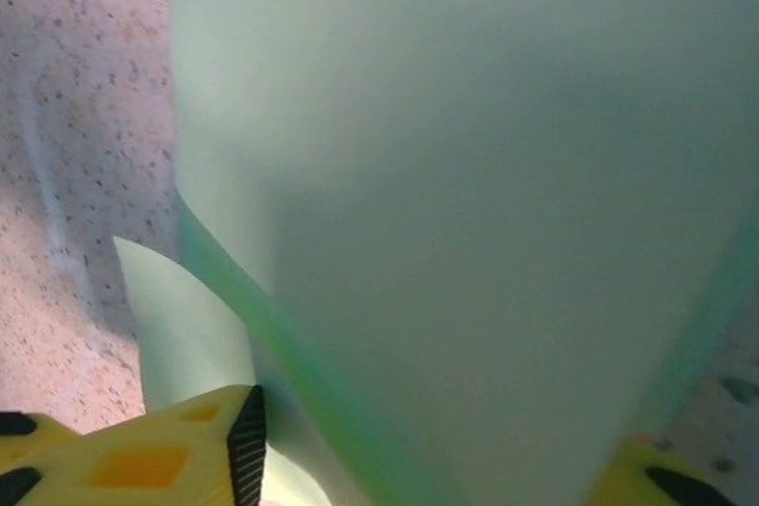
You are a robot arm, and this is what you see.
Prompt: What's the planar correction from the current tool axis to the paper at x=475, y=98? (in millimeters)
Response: 18 millimeters to the right, 53 millimeters up.

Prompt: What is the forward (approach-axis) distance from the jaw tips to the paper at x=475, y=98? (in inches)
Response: Approx. 0.2 inches.

